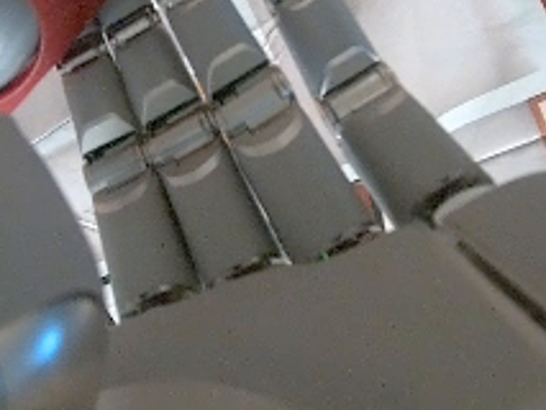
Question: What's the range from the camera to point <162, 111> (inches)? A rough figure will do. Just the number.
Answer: 5

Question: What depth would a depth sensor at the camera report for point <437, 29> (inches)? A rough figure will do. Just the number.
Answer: 20

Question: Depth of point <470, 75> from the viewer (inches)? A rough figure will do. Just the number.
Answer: 20

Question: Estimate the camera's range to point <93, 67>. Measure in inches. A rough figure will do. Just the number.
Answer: 5

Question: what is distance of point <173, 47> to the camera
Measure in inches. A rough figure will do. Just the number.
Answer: 5

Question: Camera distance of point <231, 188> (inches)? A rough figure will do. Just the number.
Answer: 4

